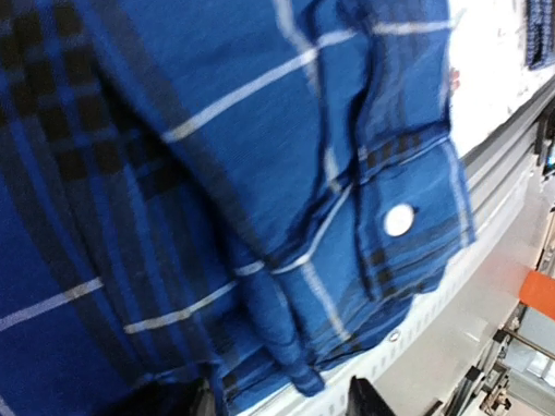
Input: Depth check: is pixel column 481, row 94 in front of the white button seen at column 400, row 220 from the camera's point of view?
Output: Nope
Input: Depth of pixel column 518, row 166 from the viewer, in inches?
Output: It's roughly 13.0 in from the lens.
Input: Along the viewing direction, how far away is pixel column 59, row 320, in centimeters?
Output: About 7.8 cm from the camera.
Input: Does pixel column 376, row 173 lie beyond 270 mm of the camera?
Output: Nope
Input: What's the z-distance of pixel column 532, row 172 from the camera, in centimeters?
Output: 37.5 cm, roughly.
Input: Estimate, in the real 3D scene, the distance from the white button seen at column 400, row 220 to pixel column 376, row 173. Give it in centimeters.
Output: 2.6 cm
